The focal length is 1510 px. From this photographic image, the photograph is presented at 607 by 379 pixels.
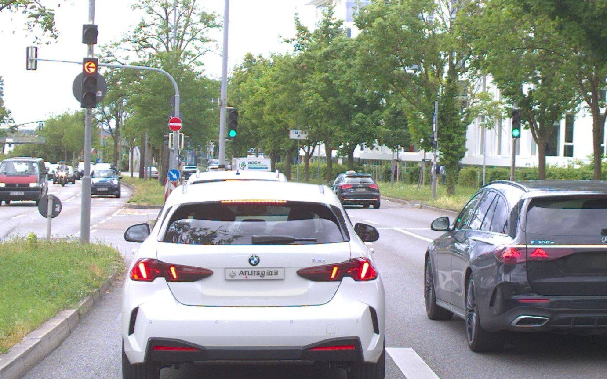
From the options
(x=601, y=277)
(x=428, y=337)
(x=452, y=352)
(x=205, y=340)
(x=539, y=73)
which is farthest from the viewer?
(x=539, y=73)

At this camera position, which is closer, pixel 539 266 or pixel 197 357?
pixel 197 357

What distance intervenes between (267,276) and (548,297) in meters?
2.59

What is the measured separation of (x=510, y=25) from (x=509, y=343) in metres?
30.7

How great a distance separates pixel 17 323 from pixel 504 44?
30.6m

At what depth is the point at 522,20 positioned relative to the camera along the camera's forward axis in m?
42.1

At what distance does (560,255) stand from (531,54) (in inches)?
1208

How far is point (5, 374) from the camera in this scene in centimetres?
1023

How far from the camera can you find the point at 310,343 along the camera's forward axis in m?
9.66

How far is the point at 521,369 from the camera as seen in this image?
477 inches

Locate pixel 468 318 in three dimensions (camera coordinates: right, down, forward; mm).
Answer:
(1570, 1218, 14334)

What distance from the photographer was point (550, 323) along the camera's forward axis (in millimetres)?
11297

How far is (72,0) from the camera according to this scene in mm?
19102

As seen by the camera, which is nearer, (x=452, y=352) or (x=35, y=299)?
(x=452, y=352)

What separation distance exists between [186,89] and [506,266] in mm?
59232

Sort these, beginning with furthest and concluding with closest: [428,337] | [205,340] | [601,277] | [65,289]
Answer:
1. [65,289]
2. [428,337]
3. [601,277]
4. [205,340]

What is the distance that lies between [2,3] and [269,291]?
33.3 feet

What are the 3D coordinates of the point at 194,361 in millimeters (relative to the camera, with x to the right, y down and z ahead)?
(-699, 1100, 9680)

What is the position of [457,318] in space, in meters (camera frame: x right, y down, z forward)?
(1.54, 1.28, 15.11)

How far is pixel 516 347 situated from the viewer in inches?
473

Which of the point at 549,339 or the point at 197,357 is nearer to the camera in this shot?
the point at 197,357

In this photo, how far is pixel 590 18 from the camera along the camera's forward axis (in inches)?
1459

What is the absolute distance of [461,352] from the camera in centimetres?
1326
